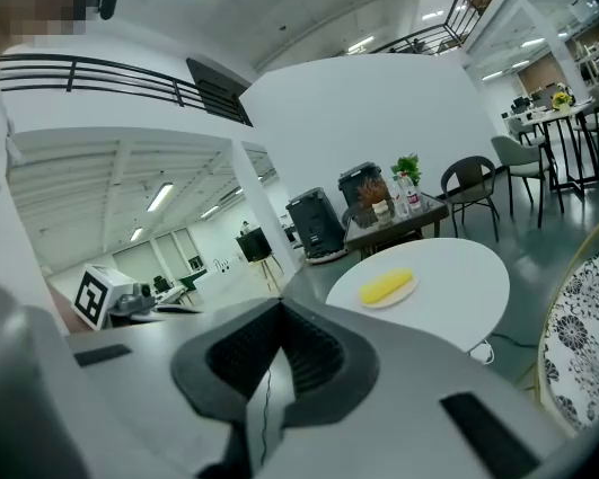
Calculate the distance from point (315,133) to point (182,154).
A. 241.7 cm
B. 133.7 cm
A.
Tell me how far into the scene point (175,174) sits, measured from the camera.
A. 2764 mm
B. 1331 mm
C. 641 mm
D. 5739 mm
A.
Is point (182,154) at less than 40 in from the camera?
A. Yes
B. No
B.
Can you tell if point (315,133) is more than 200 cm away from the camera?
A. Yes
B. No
A.
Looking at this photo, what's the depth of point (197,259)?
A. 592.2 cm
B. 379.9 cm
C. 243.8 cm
A.
